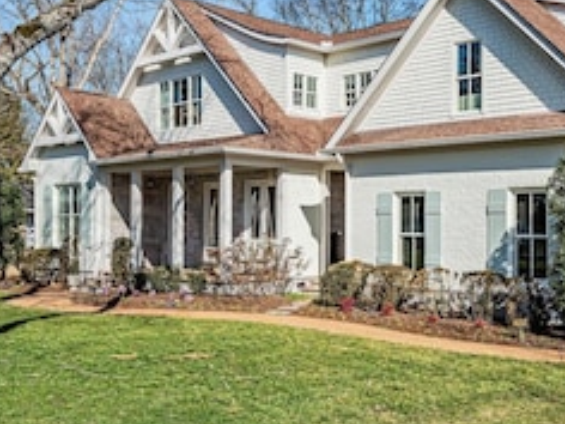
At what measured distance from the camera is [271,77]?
19.9m

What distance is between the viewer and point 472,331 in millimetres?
12872

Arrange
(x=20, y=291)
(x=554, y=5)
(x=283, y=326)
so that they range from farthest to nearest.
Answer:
(x=20, y=291) > (x=554, y=5) > (x=283, y=326)

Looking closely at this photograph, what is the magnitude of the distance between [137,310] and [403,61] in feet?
24.3

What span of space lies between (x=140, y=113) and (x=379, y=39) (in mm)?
7049

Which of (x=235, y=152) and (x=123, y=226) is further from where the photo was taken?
(x=123, y=226)

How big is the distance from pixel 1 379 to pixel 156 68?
14.7 metres

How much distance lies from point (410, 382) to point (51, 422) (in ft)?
13.2

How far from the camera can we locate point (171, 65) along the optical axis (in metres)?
21.0

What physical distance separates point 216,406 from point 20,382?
2.08 meters

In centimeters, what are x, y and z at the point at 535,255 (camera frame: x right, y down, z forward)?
(447, 76, 1388)

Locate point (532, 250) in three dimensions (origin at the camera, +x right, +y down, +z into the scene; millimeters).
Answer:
(4429, 680, 13895)

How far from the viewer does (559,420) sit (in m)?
7.43

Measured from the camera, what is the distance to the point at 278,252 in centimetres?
1746

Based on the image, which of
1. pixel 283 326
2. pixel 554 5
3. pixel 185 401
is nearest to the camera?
pixel 185 401

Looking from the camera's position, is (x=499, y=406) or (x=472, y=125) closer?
(x=499, y=406)

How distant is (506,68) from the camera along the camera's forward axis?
1479 centimetres

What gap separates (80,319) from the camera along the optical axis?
13.2 m

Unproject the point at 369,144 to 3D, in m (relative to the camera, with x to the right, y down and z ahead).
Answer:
(1.77, -1.35, 15.89)

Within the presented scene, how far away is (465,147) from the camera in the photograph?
1484cm

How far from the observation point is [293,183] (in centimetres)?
1823

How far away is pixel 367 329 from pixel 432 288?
7.02ft

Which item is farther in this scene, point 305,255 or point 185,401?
point 305,255
